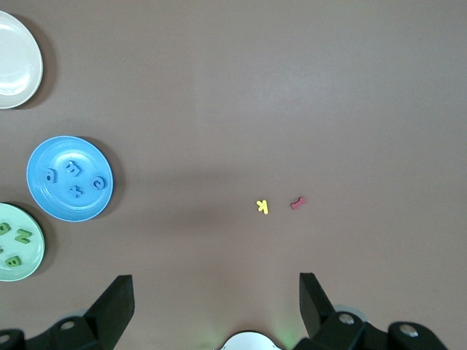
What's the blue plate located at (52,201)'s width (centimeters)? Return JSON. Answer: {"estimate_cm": 20.1}
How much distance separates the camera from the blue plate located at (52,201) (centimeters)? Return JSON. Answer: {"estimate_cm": 65.4}
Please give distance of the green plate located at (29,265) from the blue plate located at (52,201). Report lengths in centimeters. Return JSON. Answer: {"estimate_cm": 17.9}
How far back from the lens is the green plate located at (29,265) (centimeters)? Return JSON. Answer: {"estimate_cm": 68.6}
